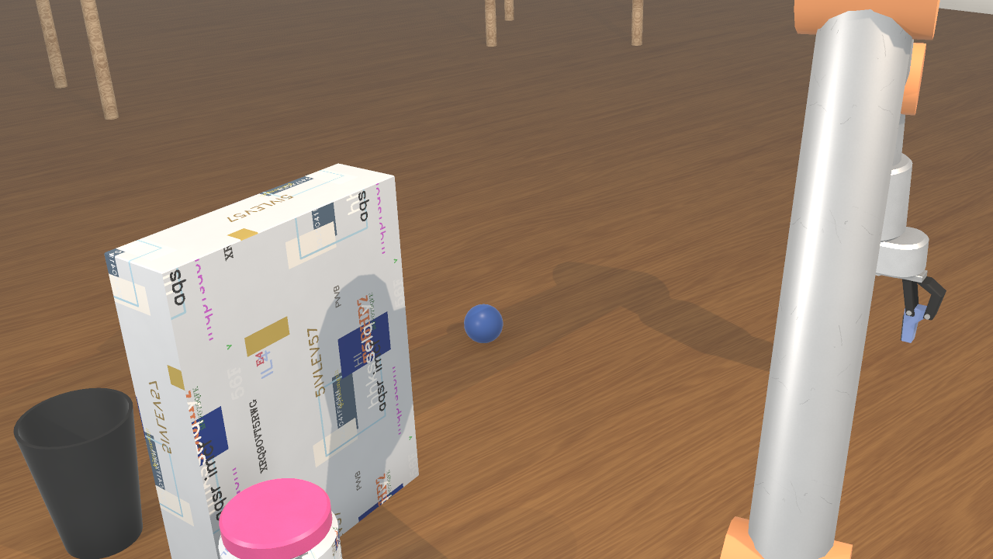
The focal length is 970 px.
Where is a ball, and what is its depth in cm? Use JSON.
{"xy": [483, 323], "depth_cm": 103.7}
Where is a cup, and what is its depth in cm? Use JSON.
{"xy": [86, 470], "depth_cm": 71.8}
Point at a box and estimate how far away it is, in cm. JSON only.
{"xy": [271, 351], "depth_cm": 66.7}
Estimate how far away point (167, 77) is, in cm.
233.5
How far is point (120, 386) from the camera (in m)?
1.004
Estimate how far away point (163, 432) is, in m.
0.650
